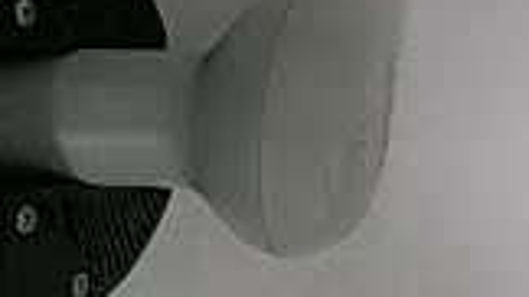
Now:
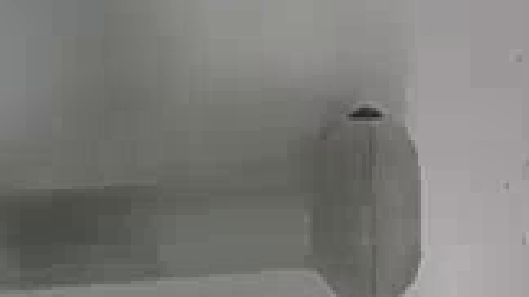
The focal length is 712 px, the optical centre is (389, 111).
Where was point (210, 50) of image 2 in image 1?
out of view
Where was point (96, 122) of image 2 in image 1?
out of view
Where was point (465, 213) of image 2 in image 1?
out of view
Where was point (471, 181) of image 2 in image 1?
out of view
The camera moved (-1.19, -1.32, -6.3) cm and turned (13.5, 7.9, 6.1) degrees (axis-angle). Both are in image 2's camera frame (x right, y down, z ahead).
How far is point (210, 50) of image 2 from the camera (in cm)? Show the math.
Same point in image 1: out of view, so can't triangulate
Depth ≈ 26.5 cm
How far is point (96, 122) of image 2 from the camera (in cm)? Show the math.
Same point in image 1: out of view, so can't triangulate
Depth ≈ 24.5 cm
